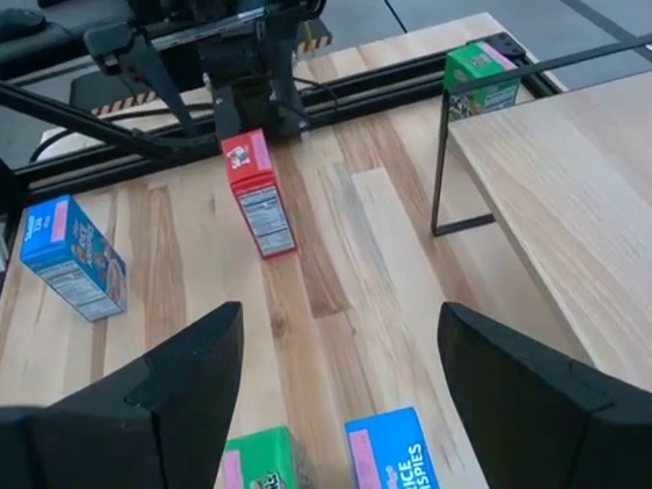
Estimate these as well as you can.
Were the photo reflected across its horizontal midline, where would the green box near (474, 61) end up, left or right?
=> right
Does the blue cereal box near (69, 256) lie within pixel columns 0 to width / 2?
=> yes
